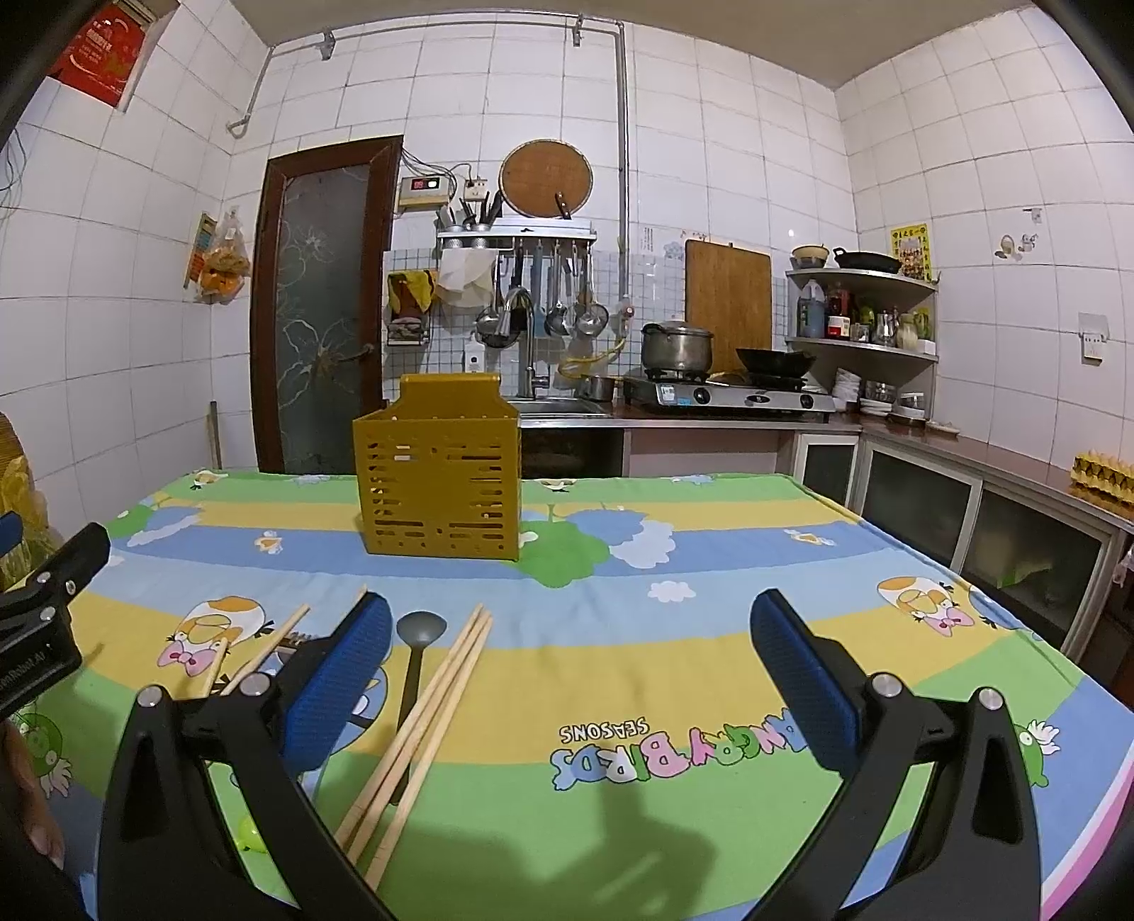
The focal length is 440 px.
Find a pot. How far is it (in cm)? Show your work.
Position in the image: (671, 346)
Edge pixels: (642, 344), (712, 349)
Span in pixels = sqrt((712 - 642)^2 + (349 - 344)^2) = 70 px
Physical span ≈ 23.2 cm
Depth = focal length * physical span / span in pixels = 440 * 23.2 / 70 = 145.8 cm
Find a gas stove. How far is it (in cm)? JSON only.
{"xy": [651, 394], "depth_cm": 128.8}
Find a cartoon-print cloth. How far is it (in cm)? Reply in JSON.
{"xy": [624, 766], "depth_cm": 17.6}
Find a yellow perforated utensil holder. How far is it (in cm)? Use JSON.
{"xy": [439, 455], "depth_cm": 36.9}
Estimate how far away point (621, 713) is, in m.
0.213
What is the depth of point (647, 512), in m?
0.520
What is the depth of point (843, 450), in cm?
132.6
